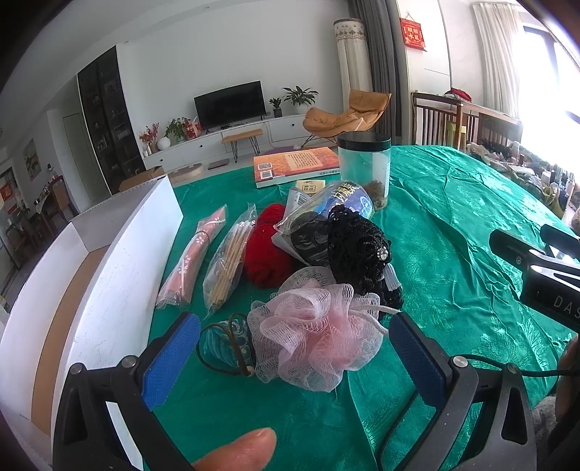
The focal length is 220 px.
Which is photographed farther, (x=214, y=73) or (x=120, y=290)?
(x=214, y=73)

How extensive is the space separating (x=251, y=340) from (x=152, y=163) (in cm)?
322.3

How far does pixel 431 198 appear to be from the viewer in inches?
14.13

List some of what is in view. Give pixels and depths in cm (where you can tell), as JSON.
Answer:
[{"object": "white open box", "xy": [109, 275], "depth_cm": 16.8}, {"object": "trash-bag roll", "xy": [341, 199]}, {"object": "clear jar", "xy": [364, 169]}, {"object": "small teal pouch", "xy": [225, 344], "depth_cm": 16.5}, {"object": "pink packet", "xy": [192, 261], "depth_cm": 26.6}, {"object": "book", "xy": [295, 165], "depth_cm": 49.0}]

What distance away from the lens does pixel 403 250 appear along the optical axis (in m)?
0.268

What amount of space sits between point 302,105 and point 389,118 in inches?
43.75

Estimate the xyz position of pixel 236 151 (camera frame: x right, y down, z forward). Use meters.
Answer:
(-0.715, -1.209, 2.525)

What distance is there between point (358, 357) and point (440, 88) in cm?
305.0

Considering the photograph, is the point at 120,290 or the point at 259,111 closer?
the point at 120,290

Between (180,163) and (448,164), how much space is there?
2970mm

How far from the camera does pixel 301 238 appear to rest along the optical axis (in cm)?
21.2

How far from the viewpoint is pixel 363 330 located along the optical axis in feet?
0.432

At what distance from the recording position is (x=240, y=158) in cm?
252.8

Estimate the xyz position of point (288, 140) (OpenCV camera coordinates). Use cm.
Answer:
(-6.9, -138.8, 261.0)

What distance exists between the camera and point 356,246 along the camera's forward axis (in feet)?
0.471

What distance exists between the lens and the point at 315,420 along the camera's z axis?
13.8 centimetres

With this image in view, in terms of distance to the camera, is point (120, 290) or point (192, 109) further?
point (192, 109)

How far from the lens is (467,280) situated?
0.209 metres
